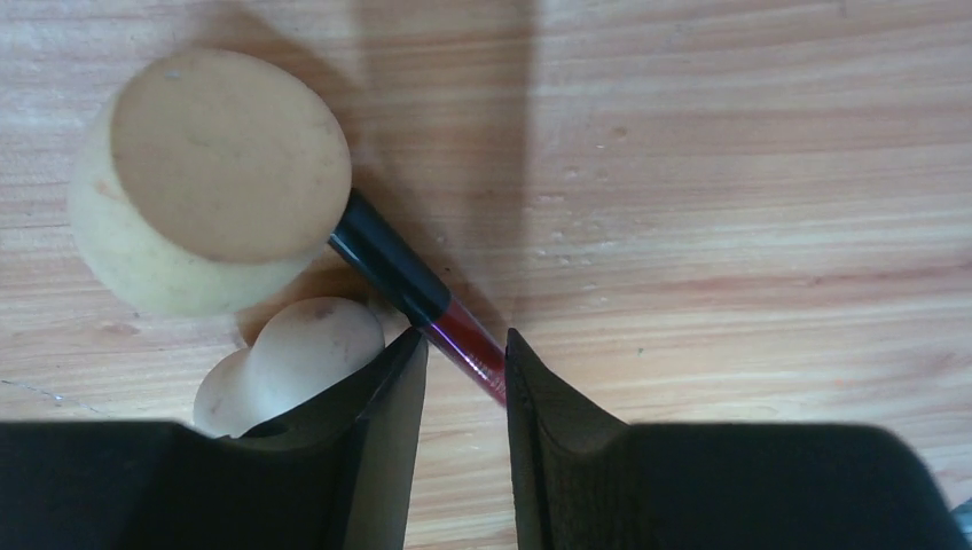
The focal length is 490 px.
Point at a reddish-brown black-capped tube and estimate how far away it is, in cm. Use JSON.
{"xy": [369, 245], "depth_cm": 11.5}
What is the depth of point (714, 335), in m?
0.17
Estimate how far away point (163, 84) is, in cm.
7.7
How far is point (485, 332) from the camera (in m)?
0.14
